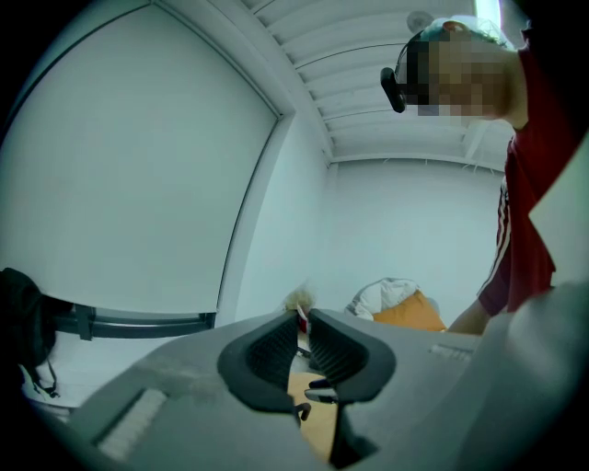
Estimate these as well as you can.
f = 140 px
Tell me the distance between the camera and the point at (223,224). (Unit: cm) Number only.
90.6
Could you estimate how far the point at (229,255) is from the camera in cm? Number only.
96.2
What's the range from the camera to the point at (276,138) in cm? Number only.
110.9
